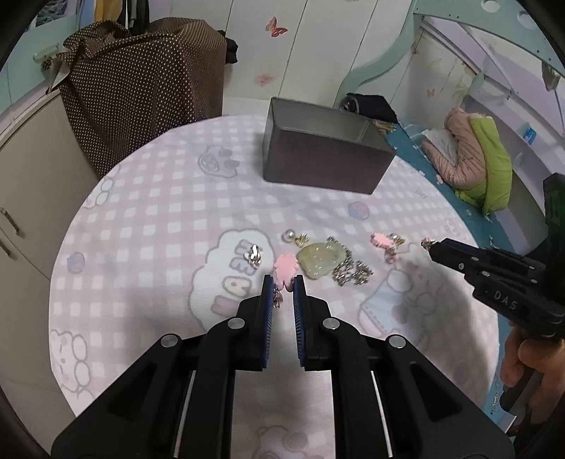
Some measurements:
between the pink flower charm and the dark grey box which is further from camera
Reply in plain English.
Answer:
Of the pink flower charm and the dark grey box, the more remote from the camera is the dark grey box.
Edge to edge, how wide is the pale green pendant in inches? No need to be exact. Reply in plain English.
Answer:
In reality, the pale green pendant is 1 inch wide.
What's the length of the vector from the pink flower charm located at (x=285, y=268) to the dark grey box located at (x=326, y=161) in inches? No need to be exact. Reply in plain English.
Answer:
As the crow flies, the pink flower charm to the dark grey box is 5 inches.
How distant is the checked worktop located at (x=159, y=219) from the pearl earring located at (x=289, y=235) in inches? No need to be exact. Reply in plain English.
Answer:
The direct distance between the pearl earring and the checked worktop works out to 5 inches.
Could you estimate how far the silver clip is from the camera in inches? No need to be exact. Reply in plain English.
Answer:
From the lens, the silver clip is about 7 inches away.
